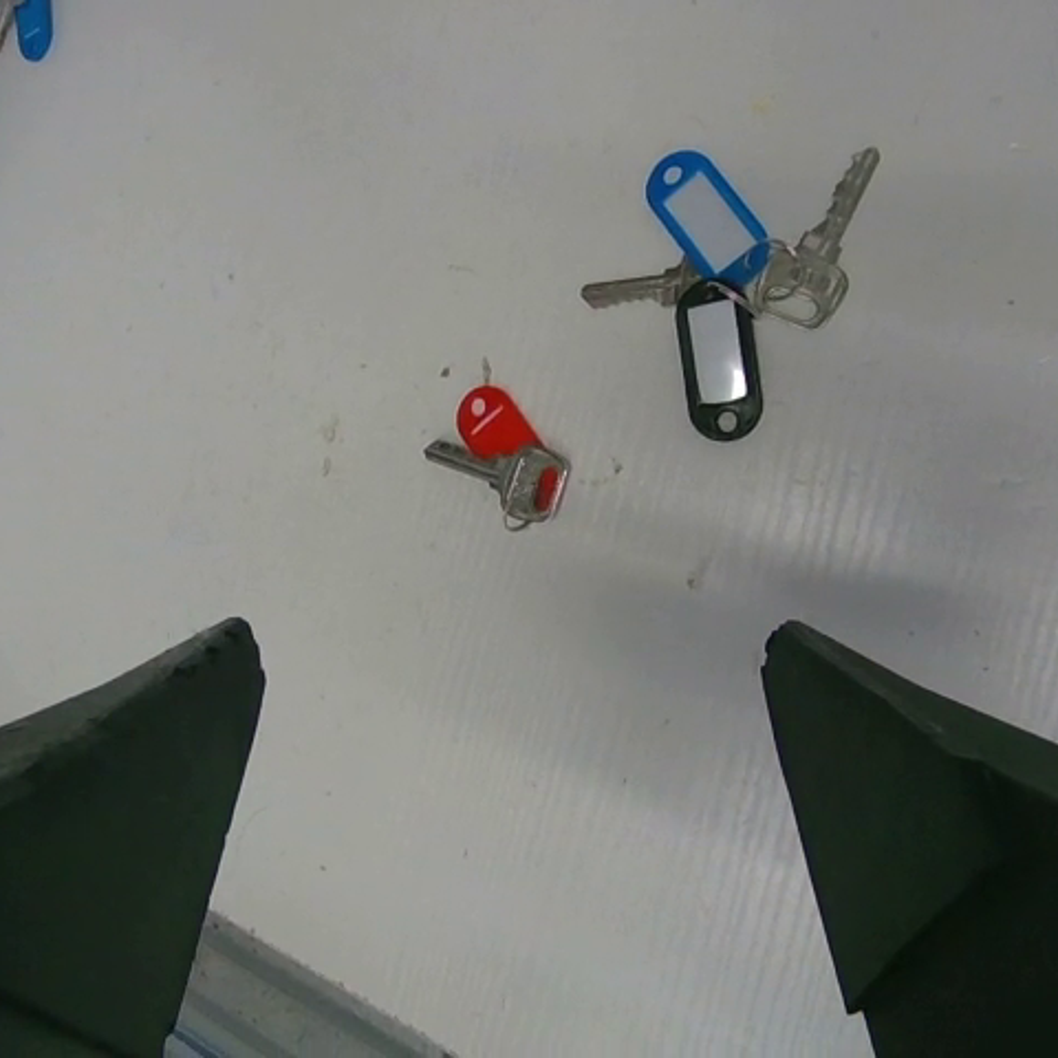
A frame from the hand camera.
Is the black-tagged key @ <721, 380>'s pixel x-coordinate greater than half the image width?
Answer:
yes
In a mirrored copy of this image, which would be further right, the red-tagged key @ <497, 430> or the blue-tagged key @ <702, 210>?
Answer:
the red-tagged key
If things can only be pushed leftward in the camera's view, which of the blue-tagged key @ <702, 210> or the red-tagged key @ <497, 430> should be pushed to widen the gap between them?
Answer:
the red-tagged key
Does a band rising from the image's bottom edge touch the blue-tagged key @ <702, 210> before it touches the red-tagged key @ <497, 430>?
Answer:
no
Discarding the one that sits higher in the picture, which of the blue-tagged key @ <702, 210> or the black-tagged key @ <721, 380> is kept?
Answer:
the black-tagged key
